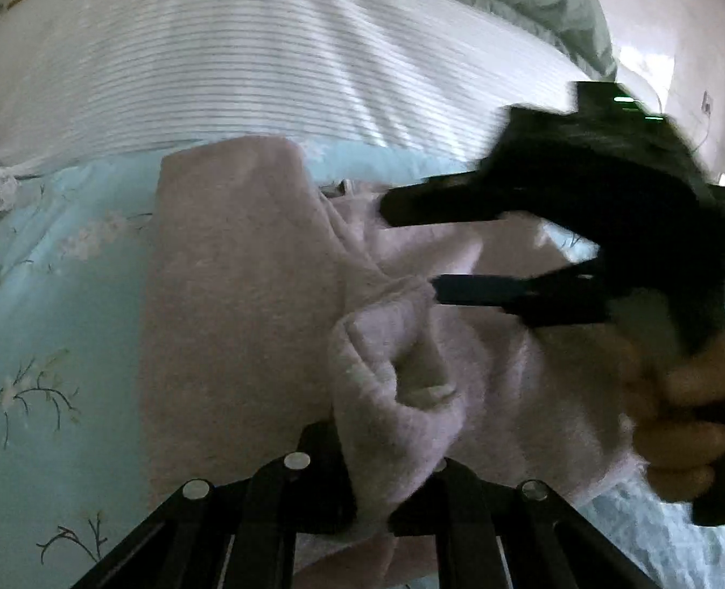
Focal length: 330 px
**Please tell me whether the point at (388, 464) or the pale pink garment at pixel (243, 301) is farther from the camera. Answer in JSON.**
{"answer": "pale pink garment at pixel (243, 301)"}

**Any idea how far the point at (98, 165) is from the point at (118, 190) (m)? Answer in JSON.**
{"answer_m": 0.096}

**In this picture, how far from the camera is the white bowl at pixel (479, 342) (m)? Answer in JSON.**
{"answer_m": null}

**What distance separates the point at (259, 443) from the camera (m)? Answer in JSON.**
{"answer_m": 0.114}

